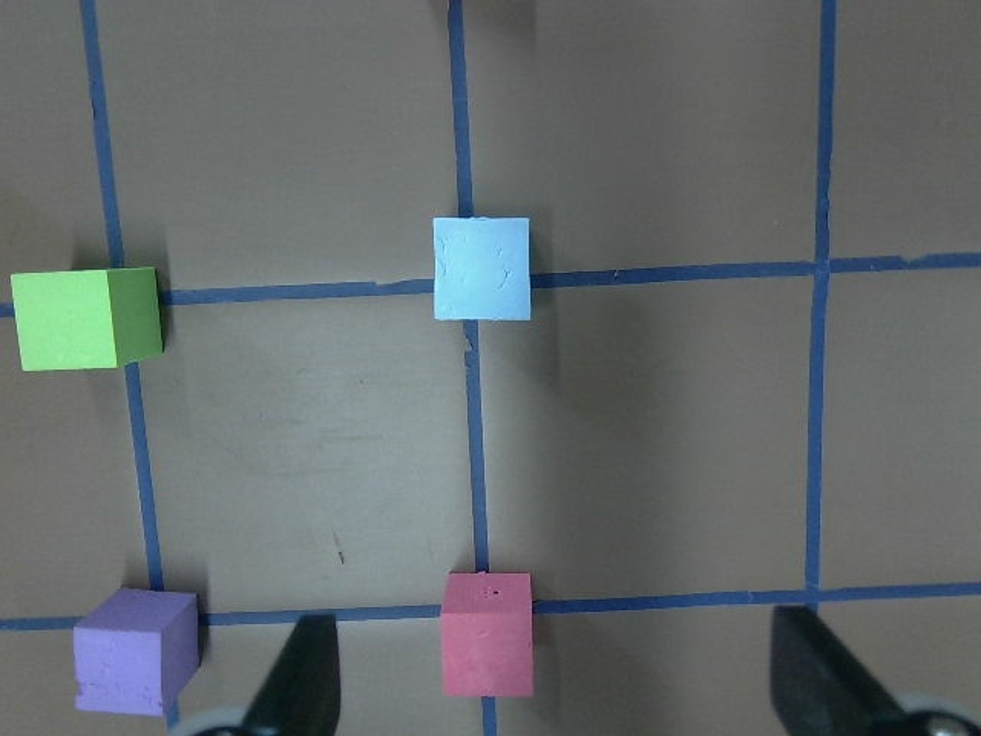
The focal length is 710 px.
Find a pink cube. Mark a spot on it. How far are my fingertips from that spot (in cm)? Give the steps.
Where the fingertips would meet: at (549, 625), depth ≈ 16.0 cm
Pink cube: at (488, 634), depth ≈ 47.7 cm
Forward = object depth − fingertip depth = 47.7 − 16.0 = 31.7 cm
Right of the fingertips ≈ -1.8 cm
Down from the fingertips ≈ 12.2 cm
Total distance = √(forward² + right² + down²) = √(31.7² + (-1.8)² + 12.2²) = 34.0 cm
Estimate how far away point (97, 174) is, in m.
0.48
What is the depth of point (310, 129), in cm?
47.7
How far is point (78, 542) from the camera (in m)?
0.53
